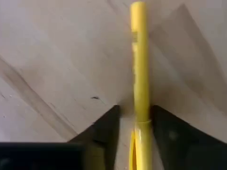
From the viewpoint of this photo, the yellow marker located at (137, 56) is 8.7 cm away.
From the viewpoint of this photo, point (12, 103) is 10.3 cm away.
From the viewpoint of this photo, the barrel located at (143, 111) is 9.1 cm away.
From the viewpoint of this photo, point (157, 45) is 9.2 cm away.
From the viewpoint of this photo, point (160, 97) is 9.7 cm away.
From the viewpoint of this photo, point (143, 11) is 8.5 cm away.
